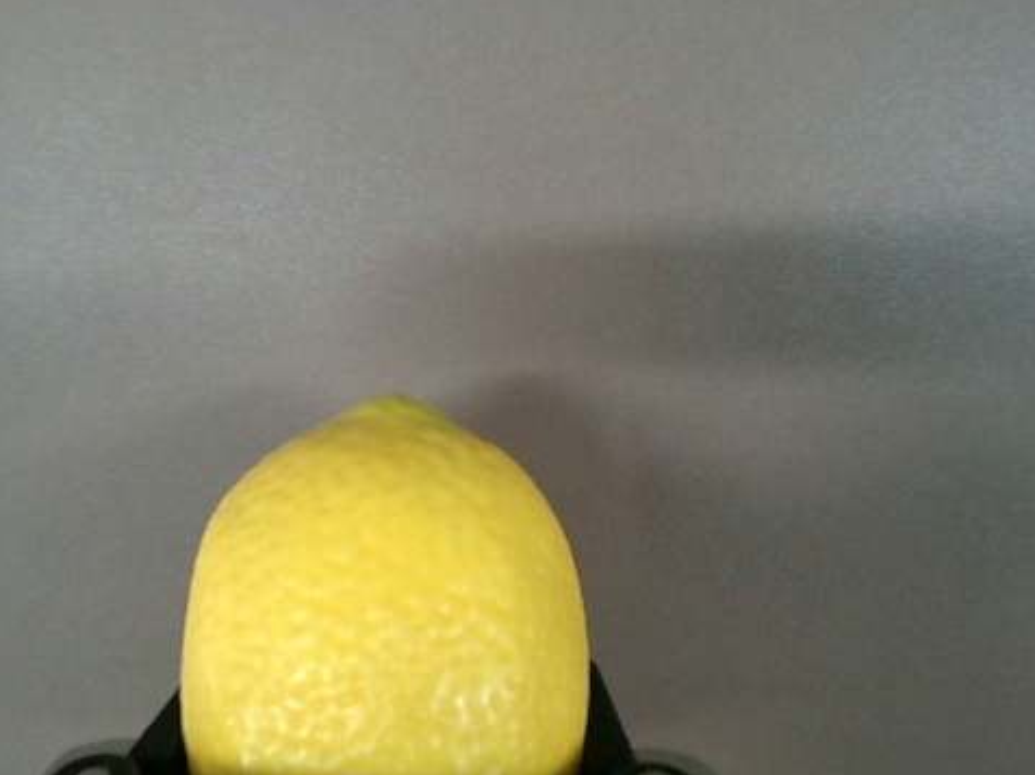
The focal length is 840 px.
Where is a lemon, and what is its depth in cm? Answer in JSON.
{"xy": [385, 676], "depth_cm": 10.3}
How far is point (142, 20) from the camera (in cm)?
18.5
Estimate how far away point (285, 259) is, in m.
0.19
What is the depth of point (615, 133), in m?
0.18
